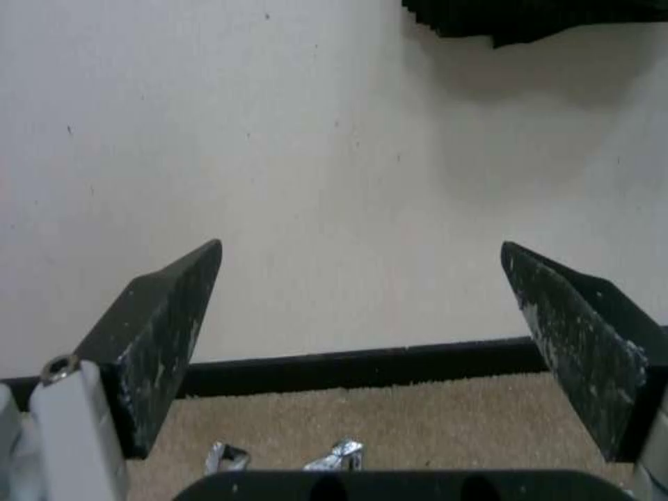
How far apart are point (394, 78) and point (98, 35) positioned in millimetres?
371

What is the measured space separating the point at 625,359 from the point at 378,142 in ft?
1.347

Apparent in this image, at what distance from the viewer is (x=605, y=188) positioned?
0.480 metres

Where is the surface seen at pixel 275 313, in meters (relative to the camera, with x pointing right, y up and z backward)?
(-0.097, -0.077, -0.570)

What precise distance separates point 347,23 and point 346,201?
0.575 ft

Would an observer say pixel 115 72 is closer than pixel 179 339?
No

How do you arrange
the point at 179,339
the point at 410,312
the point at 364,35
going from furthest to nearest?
1. the point at 410,312
2. the point at 364,35
3. the point at 179,339

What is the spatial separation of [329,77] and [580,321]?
15.61 inches

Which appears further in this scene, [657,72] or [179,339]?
[657,72]

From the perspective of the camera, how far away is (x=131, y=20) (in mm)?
408

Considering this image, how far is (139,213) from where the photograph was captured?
50.4cm

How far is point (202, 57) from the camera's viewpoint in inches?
16.65

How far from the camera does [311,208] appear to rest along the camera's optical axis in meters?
0.500

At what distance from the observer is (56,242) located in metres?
0.523

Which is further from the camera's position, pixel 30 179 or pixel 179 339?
pixel 30 179

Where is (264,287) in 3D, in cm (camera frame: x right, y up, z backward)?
(-11.1, -4.2, -55.1)

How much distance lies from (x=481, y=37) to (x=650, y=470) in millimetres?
433

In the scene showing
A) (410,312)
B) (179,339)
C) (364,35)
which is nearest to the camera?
(179,339)

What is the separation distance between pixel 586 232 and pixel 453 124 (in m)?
0.255

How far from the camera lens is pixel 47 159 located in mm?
474

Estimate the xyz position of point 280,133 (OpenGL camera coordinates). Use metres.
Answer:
(-0.071, 0.121, -0.458)

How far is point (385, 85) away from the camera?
0.433 m

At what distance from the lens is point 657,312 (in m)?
0.562
